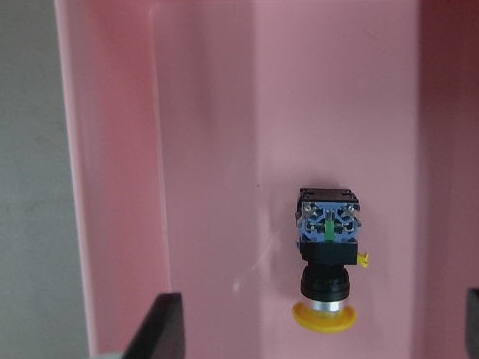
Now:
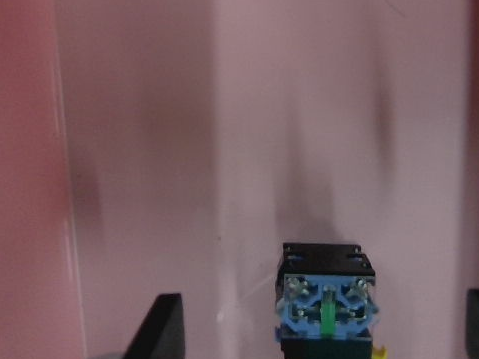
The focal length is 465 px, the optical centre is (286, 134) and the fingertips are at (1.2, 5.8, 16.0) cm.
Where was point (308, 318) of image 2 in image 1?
[317, 230]
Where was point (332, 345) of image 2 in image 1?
[332, 246]
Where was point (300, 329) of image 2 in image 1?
[312, 237]
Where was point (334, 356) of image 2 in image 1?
[334, 254]
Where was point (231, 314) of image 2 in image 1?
[266, 237]
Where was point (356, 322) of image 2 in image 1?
[347, 232]
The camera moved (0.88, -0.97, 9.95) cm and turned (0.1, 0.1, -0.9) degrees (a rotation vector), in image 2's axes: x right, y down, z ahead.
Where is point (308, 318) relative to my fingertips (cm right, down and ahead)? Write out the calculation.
Same point in image 1: (317, 230)
Lens distortion: small
With the camera's turn undone = (317, 230) rotated by (-0.1, -0.1, 0.9) degrees = (315, 231)
Parallax in y = 231 - 318 = -87 px
Pixels from centre = 231 - 134 = 97 px
Depth = (focal length * move down - pixels from centre * move ahead) / parallax = (465 * (-0.97) - 97 * 9.95) / (-87) = (-451.05 - 965.15) / (-87) = -1416.2 / (-87) = 16.3 cm
Right of the camera = (x - centre x) * depth / focal length = (308 - 286) * 16.3 / 465 = 0.8 cm
Down from the camera = (y - centre y) * depth / focal length = (318 - 134) * 16.3 / 465 = 6.4 cm
Offset = (right, down, depth) - fingertips = (0.8, 6.4, 16.3) - (1.2, 5.8, 16.0) = (-0.4, 0.6, 0.3) cm
If I closed now, would that point be between the fingertips? yes
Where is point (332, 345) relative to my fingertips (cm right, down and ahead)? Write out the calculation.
Same point in image 1: (332, 246)
Lens distortion: small
With the camera's turn undone = (332, 246) rotated by (-0.1, -0.1, 0.9) degrees = (329, 248)
Parallax in y = 248 - 345 = -97 px
Pixels from centre = 248 - 134 = 114 px
Depth = (focal length * move down - pixels from centre * move ahead) / parallax = (465 * (-0.97) - 114 * 9.95) / (-97) = (-451.05 - 1134.3) / (-97) = -1585.35 / (-97) = 16.3 cm
Right of the camera = (x - centre x) * depth / focal length = (332 - 286) * 16.3 / 465 = 1.6 cm
Down from the camera = (y - centre y) * depth / focal length = (345 - 134) * 16.3 / 465 = 7.4 cm
Offset = (right, down, depth) - fingertips = (1.6, 7.4, 16.3) - (1.2, 5.8, 16.0) = (0.4, 1.6, 0.3) cm
If I closed now, would that point be between the fingertips? maybe
